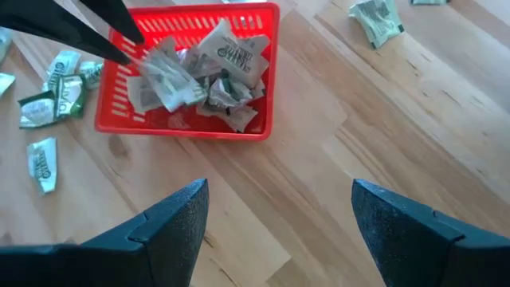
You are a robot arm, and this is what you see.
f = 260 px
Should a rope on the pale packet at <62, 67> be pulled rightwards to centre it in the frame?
Yes

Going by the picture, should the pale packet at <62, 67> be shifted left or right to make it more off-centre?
Left

